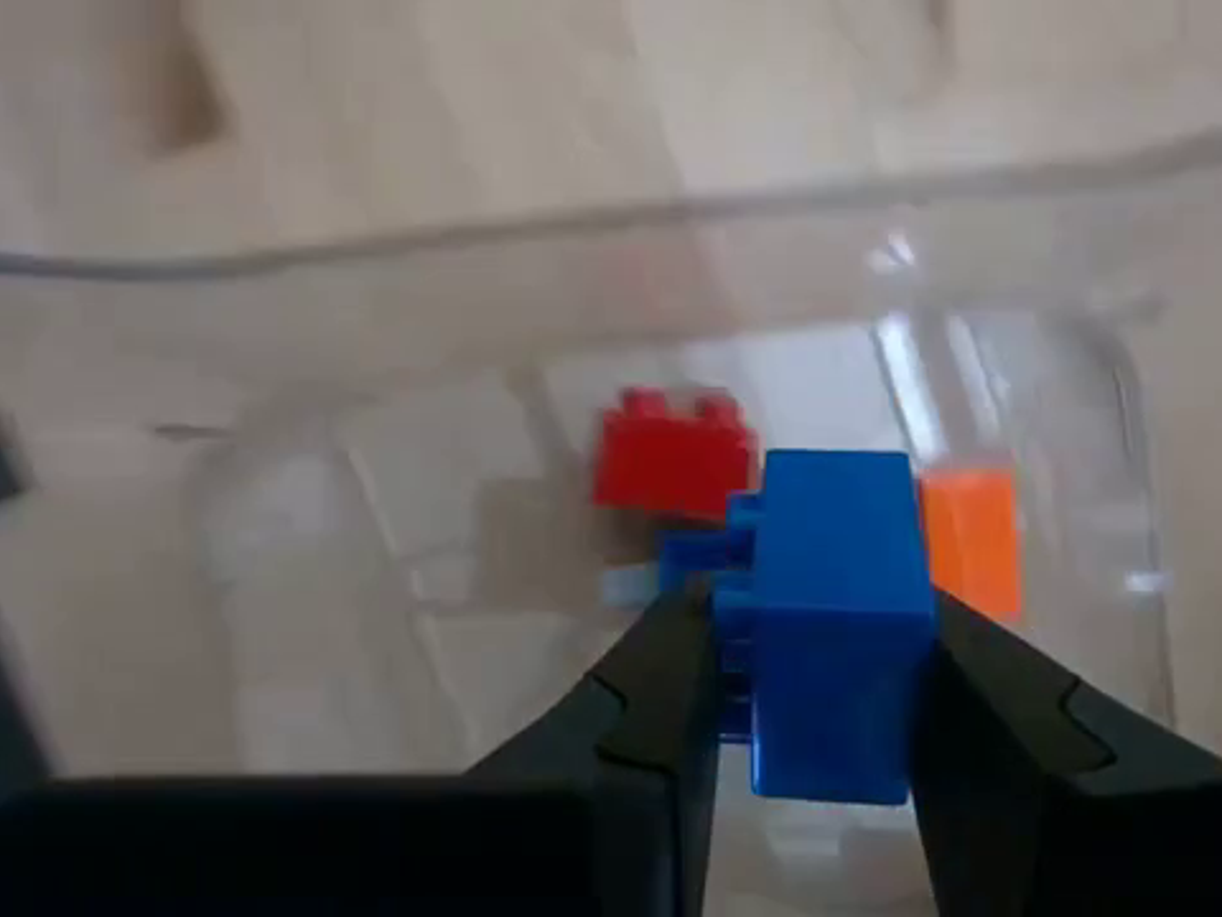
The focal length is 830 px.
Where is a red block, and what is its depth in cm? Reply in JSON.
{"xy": [678, 459], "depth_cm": 18.3}
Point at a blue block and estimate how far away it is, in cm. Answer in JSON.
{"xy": [823, 612], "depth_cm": 8.3}
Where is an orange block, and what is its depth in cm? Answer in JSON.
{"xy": [966, 497], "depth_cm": 17.1}
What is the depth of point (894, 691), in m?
0.086
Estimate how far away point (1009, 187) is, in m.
0.204
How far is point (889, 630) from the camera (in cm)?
8.3
